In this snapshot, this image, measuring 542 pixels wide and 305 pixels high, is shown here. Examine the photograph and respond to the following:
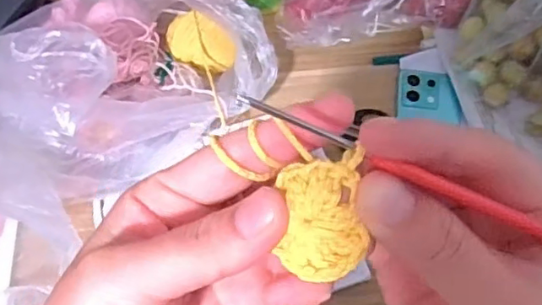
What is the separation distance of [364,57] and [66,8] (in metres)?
0.355

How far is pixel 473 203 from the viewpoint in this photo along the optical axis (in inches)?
6.60

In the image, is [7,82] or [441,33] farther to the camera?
[441,33]

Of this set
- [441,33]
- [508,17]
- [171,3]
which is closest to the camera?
[508,17]

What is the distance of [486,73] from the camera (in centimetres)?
64.9

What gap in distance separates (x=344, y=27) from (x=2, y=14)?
388mm

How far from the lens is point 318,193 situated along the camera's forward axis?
0.164 metres

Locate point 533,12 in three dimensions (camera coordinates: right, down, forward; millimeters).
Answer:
(254, -136, 554)

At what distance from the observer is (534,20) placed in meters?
0.560

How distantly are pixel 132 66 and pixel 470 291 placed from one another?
1.730 ft

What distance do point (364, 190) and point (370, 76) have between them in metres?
0.568

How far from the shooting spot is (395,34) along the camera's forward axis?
722 millimetres

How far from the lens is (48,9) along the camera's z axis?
0.636 m

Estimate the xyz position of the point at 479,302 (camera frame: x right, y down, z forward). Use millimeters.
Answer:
(58, 42, 158)

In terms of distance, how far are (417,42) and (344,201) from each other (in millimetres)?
592

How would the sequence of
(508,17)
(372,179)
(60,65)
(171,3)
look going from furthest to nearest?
(171,3)
(508,17)
(60,65)
(372,179)

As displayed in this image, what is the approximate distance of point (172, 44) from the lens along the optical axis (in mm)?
638

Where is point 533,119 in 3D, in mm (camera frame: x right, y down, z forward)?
(292, -37, 638)

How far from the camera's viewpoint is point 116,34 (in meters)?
0.620

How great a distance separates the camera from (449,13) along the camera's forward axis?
658 millimetres

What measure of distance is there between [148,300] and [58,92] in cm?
35.3

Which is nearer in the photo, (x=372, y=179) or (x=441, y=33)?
(x=372, y=179)

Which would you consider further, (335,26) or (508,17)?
(335,26)
